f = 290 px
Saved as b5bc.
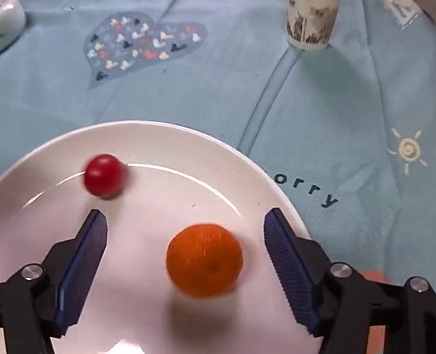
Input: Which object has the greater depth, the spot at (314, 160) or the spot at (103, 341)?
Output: The spot at (314, 160)
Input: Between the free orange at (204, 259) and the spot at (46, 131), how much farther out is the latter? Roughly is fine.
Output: Roughly 10 cm
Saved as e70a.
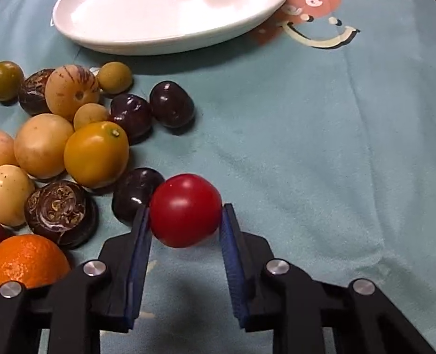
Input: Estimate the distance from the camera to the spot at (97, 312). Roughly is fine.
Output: Roughly 6 cm
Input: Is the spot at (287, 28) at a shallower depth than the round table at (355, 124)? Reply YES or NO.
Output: NO
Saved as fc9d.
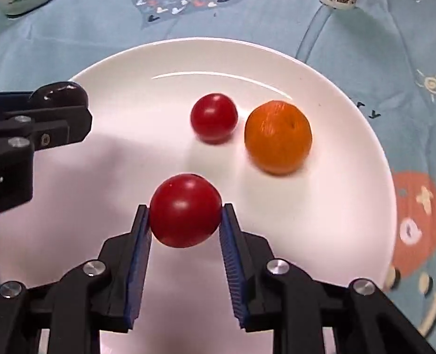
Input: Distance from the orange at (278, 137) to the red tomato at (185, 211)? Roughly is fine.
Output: Roughly 8 cm
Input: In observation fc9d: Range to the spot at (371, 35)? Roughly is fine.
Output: Roughly 27 cm
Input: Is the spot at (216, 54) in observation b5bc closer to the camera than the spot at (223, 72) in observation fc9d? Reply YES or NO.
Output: NO
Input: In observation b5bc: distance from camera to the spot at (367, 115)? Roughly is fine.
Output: Roughly 25 cm
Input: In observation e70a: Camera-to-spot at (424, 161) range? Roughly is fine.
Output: Roughly 16 cm
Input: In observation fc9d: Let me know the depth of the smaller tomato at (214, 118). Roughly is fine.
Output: Roughly 18 cm
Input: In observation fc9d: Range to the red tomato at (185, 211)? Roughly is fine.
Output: Roughly 11 cm
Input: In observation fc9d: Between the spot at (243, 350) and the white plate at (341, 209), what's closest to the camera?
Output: The spot at (243, 350)
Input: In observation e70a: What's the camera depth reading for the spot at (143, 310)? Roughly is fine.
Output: Roughly 13 cm
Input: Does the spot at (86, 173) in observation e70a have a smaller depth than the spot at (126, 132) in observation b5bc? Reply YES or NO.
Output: YES
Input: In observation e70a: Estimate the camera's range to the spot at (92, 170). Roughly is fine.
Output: Roughly 15 cm
